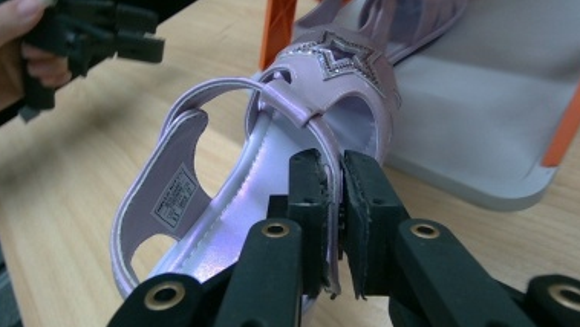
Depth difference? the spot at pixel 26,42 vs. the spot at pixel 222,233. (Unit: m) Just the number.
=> 0.111
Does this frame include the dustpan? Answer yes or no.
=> No
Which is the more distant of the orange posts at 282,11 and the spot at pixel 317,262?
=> orange posts at 282,11
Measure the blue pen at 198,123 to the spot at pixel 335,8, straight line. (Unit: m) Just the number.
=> Not found
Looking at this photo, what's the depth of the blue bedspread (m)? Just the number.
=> No blue bedspread in view
